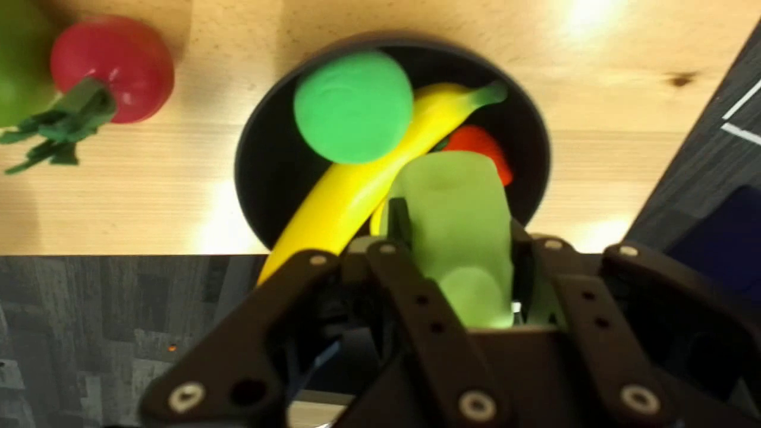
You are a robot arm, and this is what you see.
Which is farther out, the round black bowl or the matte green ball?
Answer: The round black bowl.
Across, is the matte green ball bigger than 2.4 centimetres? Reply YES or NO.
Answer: YES.
